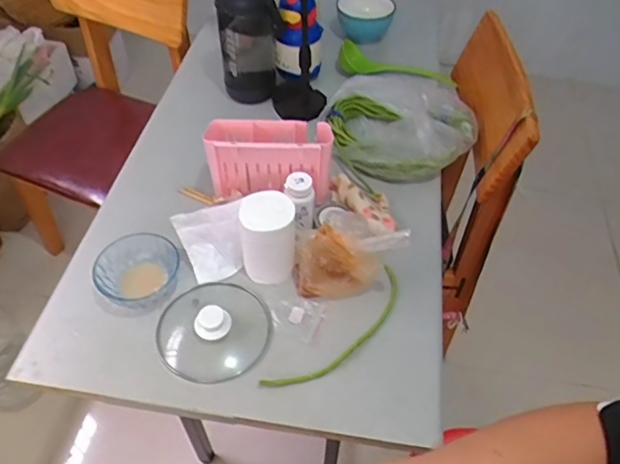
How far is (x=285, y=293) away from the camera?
2.747 feet

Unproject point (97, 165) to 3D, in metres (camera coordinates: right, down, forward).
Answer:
(-0.613, -0.193, 1.522)

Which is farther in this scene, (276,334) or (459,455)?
(276,334)

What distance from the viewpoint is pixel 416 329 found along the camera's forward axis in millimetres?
818

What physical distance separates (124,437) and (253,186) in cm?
89.6

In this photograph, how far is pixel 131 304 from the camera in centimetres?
77.3

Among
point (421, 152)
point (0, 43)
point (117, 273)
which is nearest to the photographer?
point (117, 273)

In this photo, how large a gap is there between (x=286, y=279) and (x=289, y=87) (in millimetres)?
484

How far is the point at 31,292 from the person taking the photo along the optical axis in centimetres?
177.3

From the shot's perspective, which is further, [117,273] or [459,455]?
[117,273]

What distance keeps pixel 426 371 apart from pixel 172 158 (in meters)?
0.615

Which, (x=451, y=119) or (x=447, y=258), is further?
(x=447, y=258)

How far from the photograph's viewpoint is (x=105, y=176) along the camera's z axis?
4.968 feet

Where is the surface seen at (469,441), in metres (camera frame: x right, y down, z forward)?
(0.111, 0.147, 0.369)

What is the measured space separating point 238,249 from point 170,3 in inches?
31.87

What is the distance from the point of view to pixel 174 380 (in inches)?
28.92

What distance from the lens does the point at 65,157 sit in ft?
5.110

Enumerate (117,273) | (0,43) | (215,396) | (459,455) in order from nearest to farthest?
(459,455), (215,396), (117,273), (0,43)

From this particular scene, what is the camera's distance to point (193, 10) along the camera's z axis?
105.74 inches

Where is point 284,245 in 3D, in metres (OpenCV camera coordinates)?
(-0.040, 0.022, 0.828)

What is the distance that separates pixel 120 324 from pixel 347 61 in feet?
2.567

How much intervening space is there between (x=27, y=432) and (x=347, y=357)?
1.154 metres

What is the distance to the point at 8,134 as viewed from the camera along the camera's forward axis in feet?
6.464
